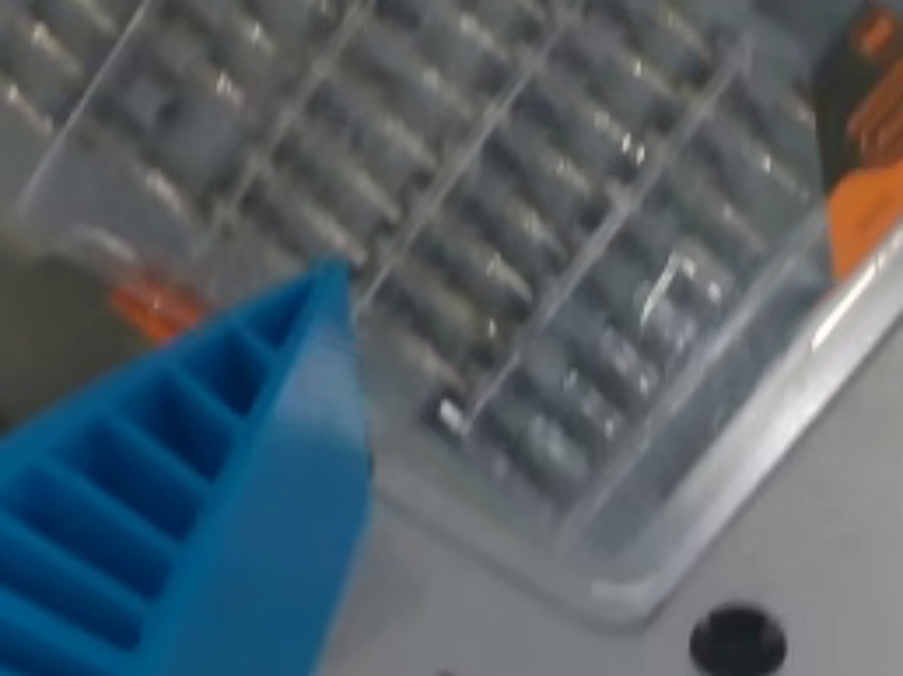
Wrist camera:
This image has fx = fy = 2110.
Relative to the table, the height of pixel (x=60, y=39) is 18mm.
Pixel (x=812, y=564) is 0mm above the table.
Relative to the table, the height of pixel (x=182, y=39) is 19mm.
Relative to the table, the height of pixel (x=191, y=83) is 19mm.
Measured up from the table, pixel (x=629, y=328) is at 21mm.
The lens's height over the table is 330mm.
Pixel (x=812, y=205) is 23mm above the table.
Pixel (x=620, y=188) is 20mm above the table.
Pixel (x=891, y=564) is 0mm above the table.
